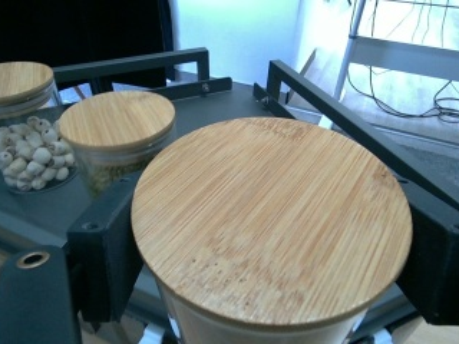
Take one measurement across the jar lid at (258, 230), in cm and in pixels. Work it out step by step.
True span ≈ 6.0 cm
Edges: (134, 230), (410, 230)
Apparent span = 410 − 134 = 276 px
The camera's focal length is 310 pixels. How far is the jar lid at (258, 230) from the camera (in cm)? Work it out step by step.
Distance = focal length × true span ÷ apparent span = 310 × 6.0 ÷ 276 = 6.7 cm
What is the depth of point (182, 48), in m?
1.850
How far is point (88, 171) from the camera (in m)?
0.179
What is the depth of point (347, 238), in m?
0.064
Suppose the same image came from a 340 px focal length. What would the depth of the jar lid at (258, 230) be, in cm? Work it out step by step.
Distance = focal length × true span ÷ apparent span = 340 × 6.0 ÷ 276 = 7.4 cm
